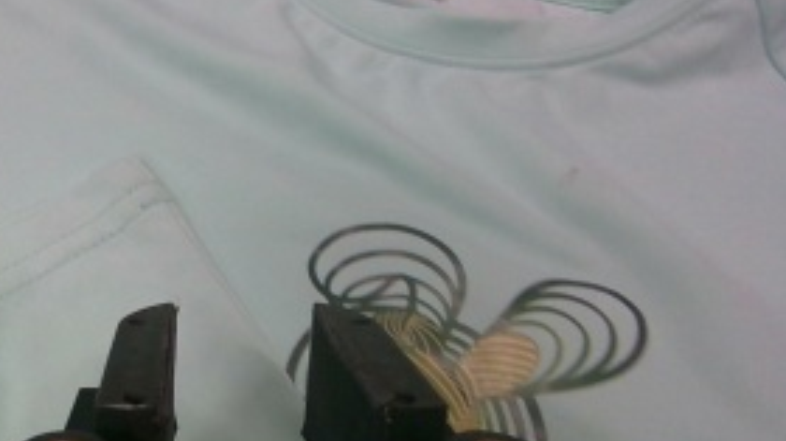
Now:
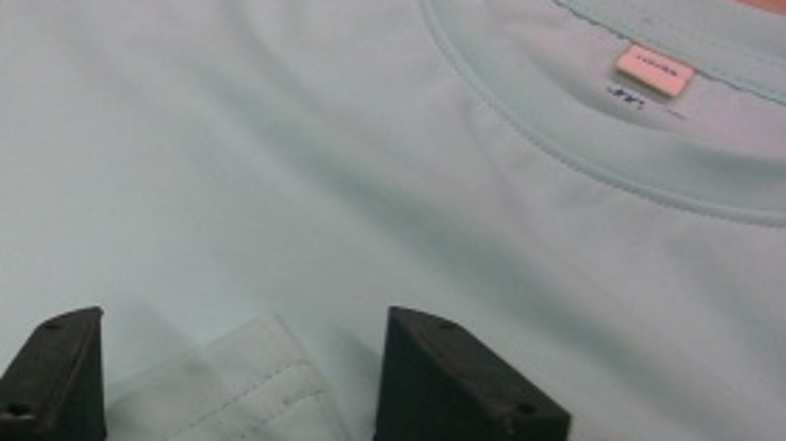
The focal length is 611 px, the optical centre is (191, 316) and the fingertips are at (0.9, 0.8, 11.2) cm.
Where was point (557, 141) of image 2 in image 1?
[353, 26]
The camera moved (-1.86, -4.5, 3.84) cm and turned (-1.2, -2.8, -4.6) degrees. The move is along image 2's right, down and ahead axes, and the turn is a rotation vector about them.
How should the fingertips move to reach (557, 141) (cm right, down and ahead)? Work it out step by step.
Same point in image 1: (353, 26)
Lens distortion: small
With the camera's turn undone = (353, 26) rotated by (1.2, 2.8, 4.6) degrees = (411, 21)
Shift in x = 411 - 557 = -146 px
Pixels from centre = 411 - 191 = 220 px
Depth = (focal length · move right - pixels from centre · move ahead) / shift = (611 · (-1.86) - 220 · 3.84) / (-146) = (-1136.46 - 844.8) / (-146) = -1981.26 / (-146) = 13.6 cm
Right of the camera = (x - centre x) · depth / focal length = (557 - 191) · 13.6 / 611 = 8.1 cm
Down from the camera = (y - centre y) · depth / focal length = (141 - 316) · 13.6 / 611 = -3.9 cm
From the fingertips = (right, down, depth) - fingertips = (8.1, -3.9, 13.6) - (0.9, 0.8, 11.2) = (7.2, -4.7, 2.4) cm
Would the fingertips close on that exact spot? no
